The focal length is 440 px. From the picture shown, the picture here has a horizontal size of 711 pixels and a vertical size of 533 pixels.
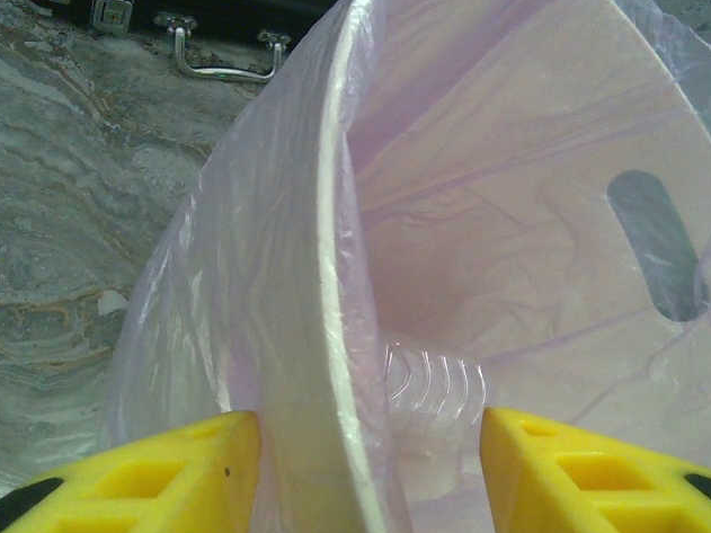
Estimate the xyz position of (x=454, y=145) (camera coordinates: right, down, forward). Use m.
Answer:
(0.057, -0.069, 0.253)

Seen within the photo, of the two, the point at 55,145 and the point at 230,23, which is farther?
the point at 230,23

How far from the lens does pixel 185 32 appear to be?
37.6 cm

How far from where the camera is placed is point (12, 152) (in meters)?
0.304

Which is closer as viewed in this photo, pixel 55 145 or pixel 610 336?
pixel 610 336

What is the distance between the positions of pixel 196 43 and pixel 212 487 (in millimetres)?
439

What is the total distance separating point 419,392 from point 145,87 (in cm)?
33.2

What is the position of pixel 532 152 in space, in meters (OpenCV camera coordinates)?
(0.098, -0.063, 0.244)

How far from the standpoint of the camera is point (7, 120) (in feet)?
1.010

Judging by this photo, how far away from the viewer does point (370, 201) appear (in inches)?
11.94

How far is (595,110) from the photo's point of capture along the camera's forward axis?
21.6cm

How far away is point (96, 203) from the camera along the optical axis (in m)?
0.326

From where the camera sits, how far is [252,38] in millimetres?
429

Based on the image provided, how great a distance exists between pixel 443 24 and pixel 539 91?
0.215ft

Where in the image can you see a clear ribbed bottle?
(435, 391)

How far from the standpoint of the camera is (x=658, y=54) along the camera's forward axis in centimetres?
19.3

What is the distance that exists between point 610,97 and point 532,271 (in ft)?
0.379

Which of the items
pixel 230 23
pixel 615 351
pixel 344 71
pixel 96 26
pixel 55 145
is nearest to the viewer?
pixel 344 71
